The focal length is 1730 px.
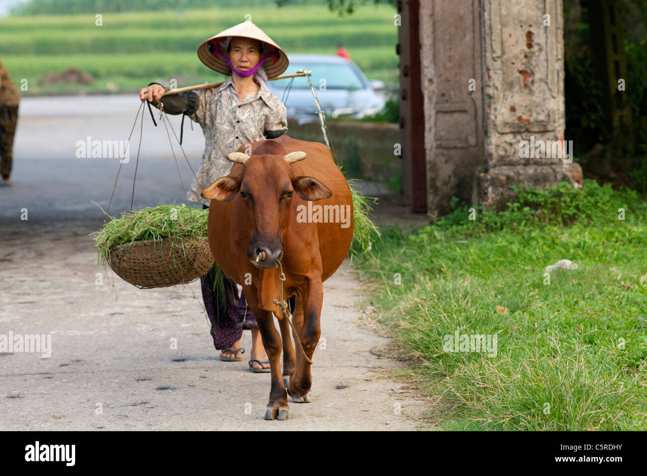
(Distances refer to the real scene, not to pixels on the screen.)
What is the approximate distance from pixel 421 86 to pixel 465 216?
2.67 metres

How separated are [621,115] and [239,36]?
10.9 metres

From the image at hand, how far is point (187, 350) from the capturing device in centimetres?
1126

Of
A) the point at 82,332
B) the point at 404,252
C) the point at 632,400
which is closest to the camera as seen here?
the point at 632,400

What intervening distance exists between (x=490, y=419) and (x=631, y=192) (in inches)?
391

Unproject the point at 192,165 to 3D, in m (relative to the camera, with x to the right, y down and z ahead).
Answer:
(-2.21, -1.23, 29.12)

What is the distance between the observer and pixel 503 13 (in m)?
15.8

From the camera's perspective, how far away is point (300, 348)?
8.95m

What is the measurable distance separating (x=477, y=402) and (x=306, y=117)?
20595mm

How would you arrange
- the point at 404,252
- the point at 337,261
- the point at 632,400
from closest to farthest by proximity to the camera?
the point at 632,400 < the point at 337,261 < the point at 404,252

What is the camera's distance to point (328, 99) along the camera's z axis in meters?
31.6

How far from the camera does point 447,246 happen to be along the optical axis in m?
14.8

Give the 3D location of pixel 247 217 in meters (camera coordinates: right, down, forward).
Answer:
(-0.36, -0.10, 8.28)

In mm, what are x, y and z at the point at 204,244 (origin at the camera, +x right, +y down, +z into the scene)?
(-689, 39, 10047)

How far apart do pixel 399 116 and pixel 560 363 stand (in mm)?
12879

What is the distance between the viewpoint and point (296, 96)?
99.6 ft

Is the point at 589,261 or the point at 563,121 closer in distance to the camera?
the point at 589,261

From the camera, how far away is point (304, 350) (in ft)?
29.1

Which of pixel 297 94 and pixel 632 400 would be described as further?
pixel 297 94

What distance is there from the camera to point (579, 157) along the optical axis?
66.1 feet

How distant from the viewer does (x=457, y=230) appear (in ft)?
51.5

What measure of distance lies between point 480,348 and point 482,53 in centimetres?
675

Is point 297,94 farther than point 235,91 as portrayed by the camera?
Yes
